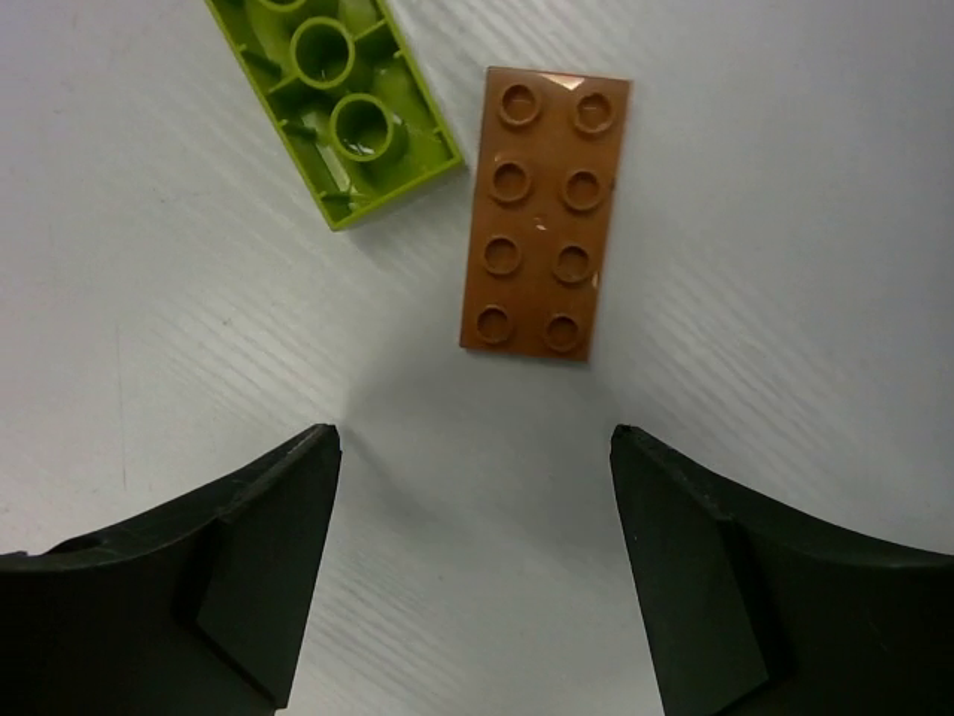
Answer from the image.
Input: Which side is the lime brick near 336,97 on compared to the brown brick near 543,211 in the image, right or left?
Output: left
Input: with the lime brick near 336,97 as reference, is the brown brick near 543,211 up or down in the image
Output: down
